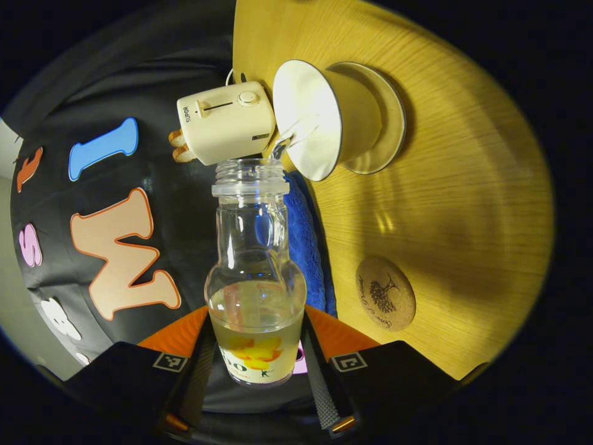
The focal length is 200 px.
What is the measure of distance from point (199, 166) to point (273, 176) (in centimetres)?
46.9

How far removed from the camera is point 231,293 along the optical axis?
0.274ft

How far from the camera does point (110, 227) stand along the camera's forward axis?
0.36 meters

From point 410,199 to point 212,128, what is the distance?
0.916 ft

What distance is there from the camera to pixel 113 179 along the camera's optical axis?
15.06 inches

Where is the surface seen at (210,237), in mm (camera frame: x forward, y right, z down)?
(464, -216, 44)

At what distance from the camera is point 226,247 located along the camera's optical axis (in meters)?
0.09

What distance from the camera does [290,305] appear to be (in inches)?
3.52

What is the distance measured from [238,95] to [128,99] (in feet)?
1.78

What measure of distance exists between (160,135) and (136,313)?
1.977ft

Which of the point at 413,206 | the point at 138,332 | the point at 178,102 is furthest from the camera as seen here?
the point at 138,332

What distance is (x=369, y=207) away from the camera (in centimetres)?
17.5

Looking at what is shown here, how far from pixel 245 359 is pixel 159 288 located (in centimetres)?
47.3

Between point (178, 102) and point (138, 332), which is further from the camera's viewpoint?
point (138, 332)

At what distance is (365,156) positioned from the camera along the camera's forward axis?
133 mm

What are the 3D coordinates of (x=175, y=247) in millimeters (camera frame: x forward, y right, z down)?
(434, -306, 73)

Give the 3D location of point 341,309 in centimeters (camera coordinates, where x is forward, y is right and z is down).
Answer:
(29.4, 8.0, 16.1)

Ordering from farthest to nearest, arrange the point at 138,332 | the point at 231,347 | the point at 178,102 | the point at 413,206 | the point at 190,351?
1. the point at 138,332
2. the point at 178,102
3. the point at 413,206
4. the point at 231,347
5. the point at 190,351

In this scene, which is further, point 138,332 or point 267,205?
point 138,332

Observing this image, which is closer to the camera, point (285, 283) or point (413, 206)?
point (285, 283)

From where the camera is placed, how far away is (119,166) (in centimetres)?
38.8

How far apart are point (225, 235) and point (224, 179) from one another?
0.03m

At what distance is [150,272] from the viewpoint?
0.40 m
